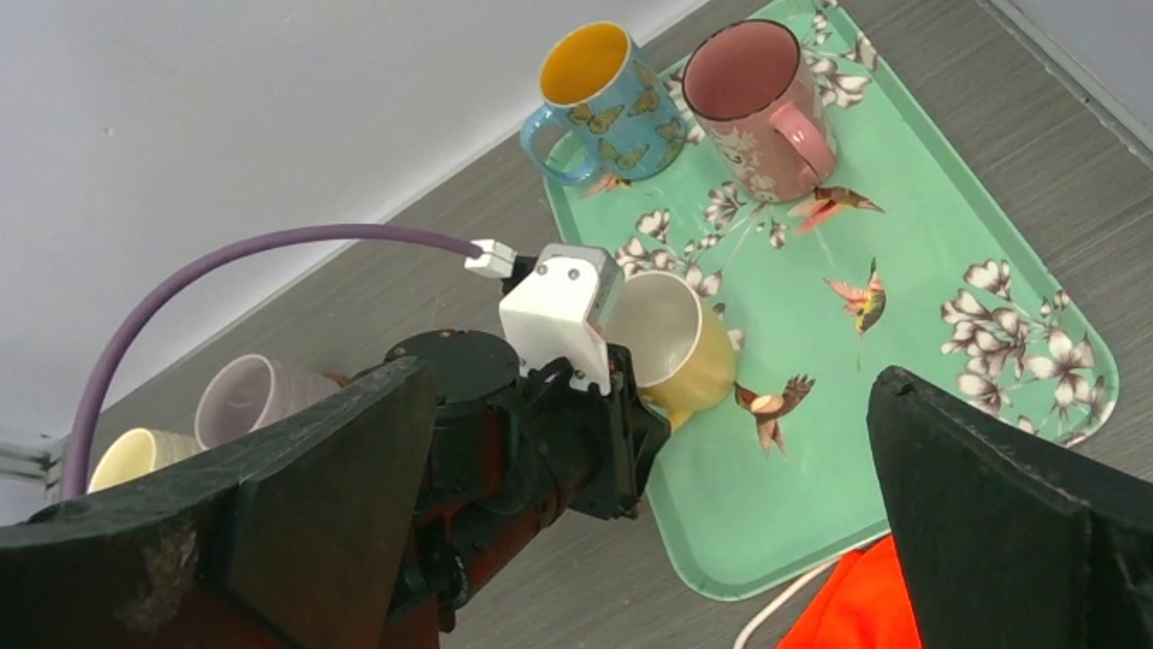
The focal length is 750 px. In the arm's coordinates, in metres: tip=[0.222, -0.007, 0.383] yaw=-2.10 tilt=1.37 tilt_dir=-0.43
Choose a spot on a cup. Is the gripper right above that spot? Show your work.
Cup: pixel (663, 324)
Where the gripper would land: (915, 578)
Gap right in the picture: about -0.133 m
Gap up in the picture: about 0.164 m
Picture right, in the arm's axes = (cos(yaw), sin(yaw)) = (cos(-2.10), sin(-2.10)) = (-0.505, -0.863)
Picture up, in the arm's axes = (-sin(yaw), cos(yaw)) = (0.863, -0.505)
Move = gap right * picture right + gap up * picture up = -0.133 * (-0.505, -0.863) + 0.164 * (0.863, -0.505) = (0.209, 0.032) m
Goal = tip + move = (0.222, -0.007) + (0.209, 0.032) = (0.431, 0.025) m
Length of the move = sqrt(0.209^2 + 0.032^2) = 0.211 m
Lined up (within 0.02 m)? 0.211 >= 0.02, so no
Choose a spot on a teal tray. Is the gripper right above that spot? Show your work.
Teal tray: pixel (764, 506)
Where the gripper would land: (915, 578)
Gap right in the picture: about -0.092 m
Gap up in the picture: about 0.050 m
Picture right, in the arm's axes = (cos(yaw), sin(yaw)) = (cos(-2.10), sin(-2.10)) = (-0.505, -0.863)
Picture up, in the arm's axes = (-sin(yaw), cos(yaw)) = (0.863, -0.505)
Move = gap right * picture right + gap up * picture up = -0.092 * (-0.505, -0.863) + 0.050 * (0.863, -0.505) = (0.090, 0.054) m
Goal = tip + move = (0.222, -0.007) + (0.090, 0.054) = (0.312, 0.047) m
Length of the move = sqrt(0.090^2 + 0.054^2) = 0.105 m
Lined up (within 0.02 m)? 0.105 >= 0.02, so no
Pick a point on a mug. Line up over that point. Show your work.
Mug: pixel (749, 93)
Where the gripper would land: (915, 578)
Gap right in the picture: about -0.052 m
Gap up in the picture: about 0.319 m
Picture right, in the arm's axes = (cos(yaw), sin(yaw)) = (cos(-2.10), sin(-2.10)) = (-0.505, -0.863)
Picture up, in the arm's axes = (-sin(yaw), cos(yaw)) = (0.863, -0.505)
Move = gap right * picture right + gap up * picture up = -0.052 * (-0.505, -0.863) + 0.319 * (0.863, -0.505) = (0.302, -0.116) m
Goal = tip + move = (0.222, -0.007) + (0.302, -0.116) = (0.524, -0.123) m
Length of the move = sqrt(0.302^2 + (-0.116)^2) = 0.324 m
Already lined up (within 0.02 m)? 0.324 >= 0.02, so no
